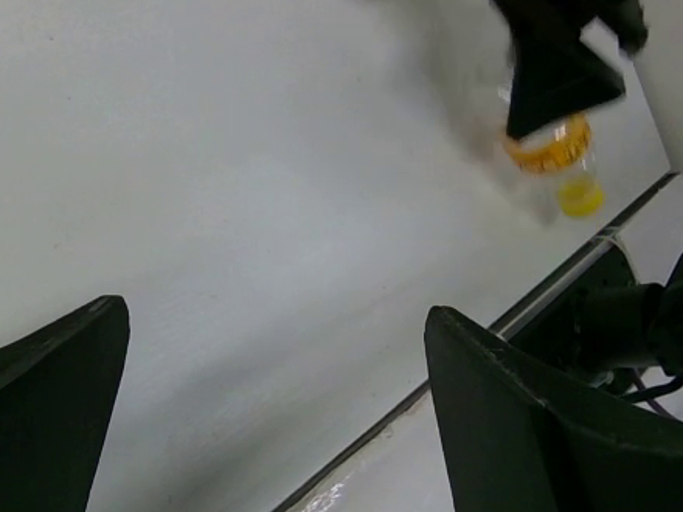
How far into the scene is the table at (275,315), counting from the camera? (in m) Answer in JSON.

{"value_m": 0.329}

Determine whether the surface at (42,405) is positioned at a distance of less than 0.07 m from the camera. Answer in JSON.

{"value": false}

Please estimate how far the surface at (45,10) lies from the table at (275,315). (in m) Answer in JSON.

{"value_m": 0.189}

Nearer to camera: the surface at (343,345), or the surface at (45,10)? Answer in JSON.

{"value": "surface at (45,10)"}

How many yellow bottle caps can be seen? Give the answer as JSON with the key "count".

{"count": 1}

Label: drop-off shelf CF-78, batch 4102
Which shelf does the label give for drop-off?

Shelf CF-78

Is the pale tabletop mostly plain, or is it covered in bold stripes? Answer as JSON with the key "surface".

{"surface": "mostly plain"}

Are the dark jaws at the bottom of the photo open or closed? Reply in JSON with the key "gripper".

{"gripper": "open"}

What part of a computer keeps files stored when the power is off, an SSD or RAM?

An SSD

